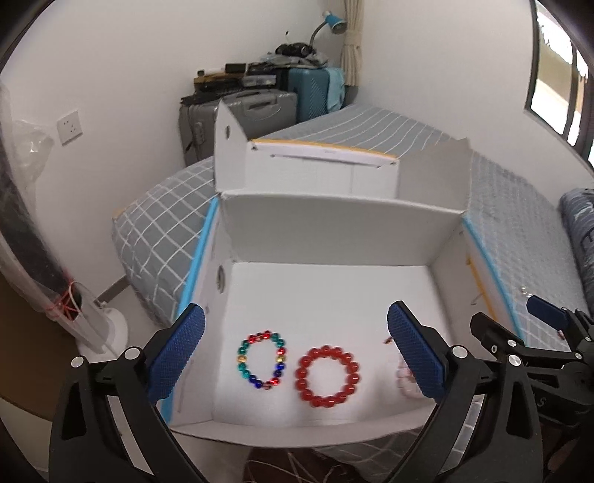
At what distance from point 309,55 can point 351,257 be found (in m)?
1.066

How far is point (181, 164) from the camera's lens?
841 millimetres

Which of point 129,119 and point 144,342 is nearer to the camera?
point 129,119

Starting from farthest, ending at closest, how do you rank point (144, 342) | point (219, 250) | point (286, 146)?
point (144, 342)
point (286, 146)
point (219, 250)

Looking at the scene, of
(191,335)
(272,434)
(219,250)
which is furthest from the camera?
(219,250)

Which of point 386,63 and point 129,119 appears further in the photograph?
point 386,63

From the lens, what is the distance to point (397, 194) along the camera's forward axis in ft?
1.571

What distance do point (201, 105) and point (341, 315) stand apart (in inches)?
29.55

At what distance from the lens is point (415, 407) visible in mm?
194

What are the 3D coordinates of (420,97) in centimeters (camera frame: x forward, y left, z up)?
(90.7, -67.7, 79.4)

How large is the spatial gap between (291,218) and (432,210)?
18.5 cm

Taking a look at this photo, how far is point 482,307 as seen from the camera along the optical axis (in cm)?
21.1

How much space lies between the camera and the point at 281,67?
0.786 meters

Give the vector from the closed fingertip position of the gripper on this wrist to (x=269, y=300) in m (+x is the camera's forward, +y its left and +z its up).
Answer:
(0.159, 0.034, -0.038)

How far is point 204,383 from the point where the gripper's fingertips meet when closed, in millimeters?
141

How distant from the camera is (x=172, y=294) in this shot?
29.3cm

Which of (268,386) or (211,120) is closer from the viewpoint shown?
(268,386)

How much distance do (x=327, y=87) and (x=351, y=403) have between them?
119.8 cm

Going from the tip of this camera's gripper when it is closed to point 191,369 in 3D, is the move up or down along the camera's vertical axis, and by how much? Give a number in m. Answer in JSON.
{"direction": "down", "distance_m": 0.069}

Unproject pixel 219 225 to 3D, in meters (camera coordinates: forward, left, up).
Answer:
(0.246, 0.084, 0.021)

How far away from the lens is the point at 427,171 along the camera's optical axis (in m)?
0.361

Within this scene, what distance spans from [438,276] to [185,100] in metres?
0.906

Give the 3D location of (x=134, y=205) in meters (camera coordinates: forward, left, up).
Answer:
(0.414, 0.359, 0.086)

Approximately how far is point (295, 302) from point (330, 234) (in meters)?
0.098

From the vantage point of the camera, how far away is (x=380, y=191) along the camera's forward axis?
476 millimetres

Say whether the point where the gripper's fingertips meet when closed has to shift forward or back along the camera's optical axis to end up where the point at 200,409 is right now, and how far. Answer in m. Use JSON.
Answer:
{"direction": "forward", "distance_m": 0.027}

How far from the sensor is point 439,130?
0.941 m
